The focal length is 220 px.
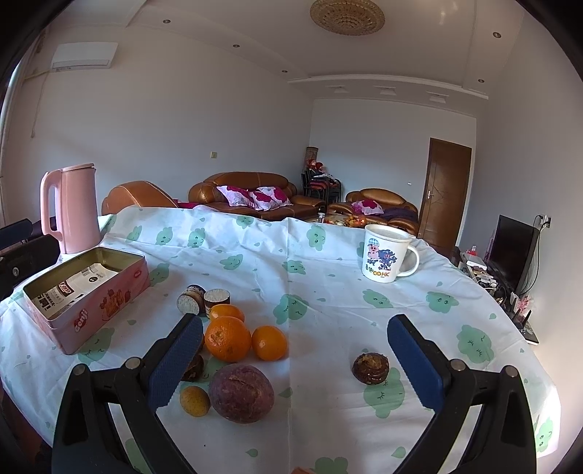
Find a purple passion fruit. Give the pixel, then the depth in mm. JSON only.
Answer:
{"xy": [241, 393], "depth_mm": 127}

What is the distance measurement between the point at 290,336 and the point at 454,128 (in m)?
4.80

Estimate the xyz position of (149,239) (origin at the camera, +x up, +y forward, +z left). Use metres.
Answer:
(0.031, 0.479, 0.366)

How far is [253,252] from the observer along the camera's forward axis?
1.527 feet

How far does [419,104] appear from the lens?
3200 millimetres

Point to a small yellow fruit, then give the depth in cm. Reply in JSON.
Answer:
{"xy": [195, 401], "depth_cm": 13.3}

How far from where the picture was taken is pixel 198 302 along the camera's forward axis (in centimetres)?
25.6

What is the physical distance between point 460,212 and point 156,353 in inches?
184.23

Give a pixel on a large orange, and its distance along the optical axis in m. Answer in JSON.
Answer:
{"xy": [228, 338], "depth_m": 0.193}

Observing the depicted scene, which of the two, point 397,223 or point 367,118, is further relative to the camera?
point 367,118

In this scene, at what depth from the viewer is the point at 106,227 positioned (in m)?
0.47

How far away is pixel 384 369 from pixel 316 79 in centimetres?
452.4

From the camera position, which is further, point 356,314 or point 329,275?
point 329,275

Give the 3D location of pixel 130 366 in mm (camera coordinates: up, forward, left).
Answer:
(-43, 58, 61)

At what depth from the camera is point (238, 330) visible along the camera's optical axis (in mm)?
202

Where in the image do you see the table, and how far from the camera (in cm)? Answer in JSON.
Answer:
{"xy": [328, 277], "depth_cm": 41.4}

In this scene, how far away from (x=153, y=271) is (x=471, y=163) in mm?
4789

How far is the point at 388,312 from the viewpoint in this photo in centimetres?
31.4

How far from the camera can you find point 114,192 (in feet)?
4.19

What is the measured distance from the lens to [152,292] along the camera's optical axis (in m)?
0.29

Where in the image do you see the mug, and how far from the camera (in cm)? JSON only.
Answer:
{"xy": [388, 253], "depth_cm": 38.9}
